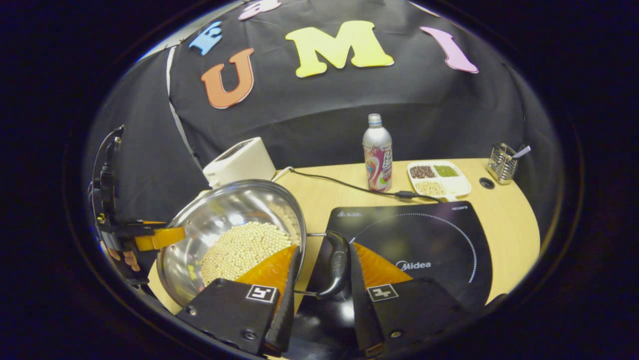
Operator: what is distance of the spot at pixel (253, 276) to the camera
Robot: Its depth is about 7.9cm.
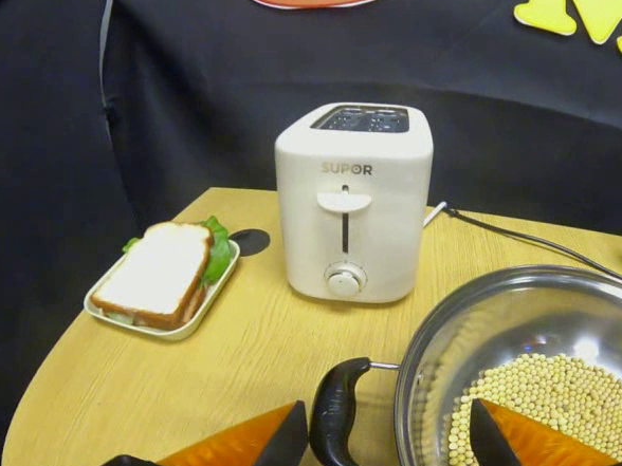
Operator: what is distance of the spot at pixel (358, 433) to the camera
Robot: Its depth is about 18.1cm.
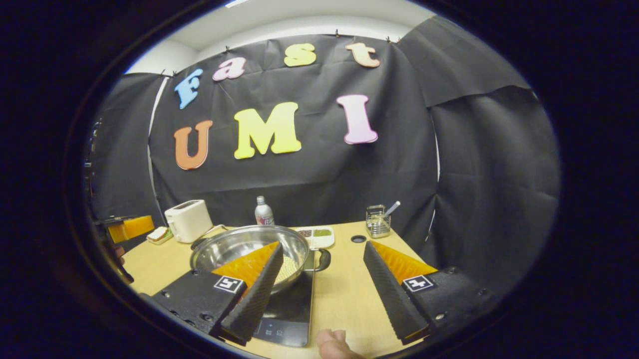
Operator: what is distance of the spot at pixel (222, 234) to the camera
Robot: Its depth is about 36.1cm.
